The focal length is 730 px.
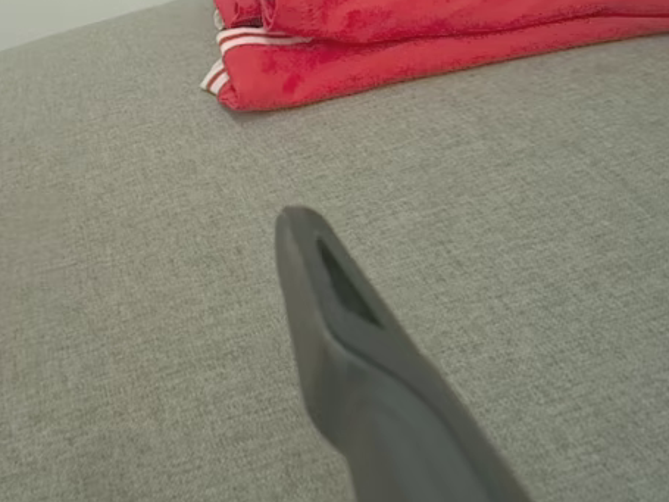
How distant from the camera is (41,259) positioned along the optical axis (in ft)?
0.753

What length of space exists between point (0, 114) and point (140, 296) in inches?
6.34

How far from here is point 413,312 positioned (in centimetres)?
21.0

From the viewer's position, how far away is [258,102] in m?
0.281

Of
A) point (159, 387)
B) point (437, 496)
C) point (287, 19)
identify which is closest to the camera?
point (437, 496)

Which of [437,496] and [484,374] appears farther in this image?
[484,374]

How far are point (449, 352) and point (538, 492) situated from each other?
4.0 centimetres

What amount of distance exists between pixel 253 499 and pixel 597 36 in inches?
9.13

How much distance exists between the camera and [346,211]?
24.1 cm

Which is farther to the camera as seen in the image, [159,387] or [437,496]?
[159,387]

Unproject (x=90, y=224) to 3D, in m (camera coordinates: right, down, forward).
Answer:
(-0.085, -0.009, 0.242)

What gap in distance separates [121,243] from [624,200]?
0.156m

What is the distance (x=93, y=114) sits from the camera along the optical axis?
0.303m

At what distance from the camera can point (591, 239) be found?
0.750 feet

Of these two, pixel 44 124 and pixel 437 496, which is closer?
pixel 437 496

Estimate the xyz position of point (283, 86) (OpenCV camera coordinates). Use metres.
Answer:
(-0.020, -0.065, 0.285)

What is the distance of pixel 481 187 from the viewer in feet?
0.812

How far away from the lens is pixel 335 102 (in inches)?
11.48

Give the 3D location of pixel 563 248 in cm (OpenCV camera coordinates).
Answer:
(6.4, -0.1, 22.6)

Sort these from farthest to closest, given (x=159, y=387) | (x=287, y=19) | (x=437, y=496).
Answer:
1. (x=287, y=19)
2. (x=159, y=387)
3. (x=437, y=496)

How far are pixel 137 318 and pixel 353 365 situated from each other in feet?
0.451

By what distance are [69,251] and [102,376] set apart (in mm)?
57

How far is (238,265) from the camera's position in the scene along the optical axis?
0.735 ft
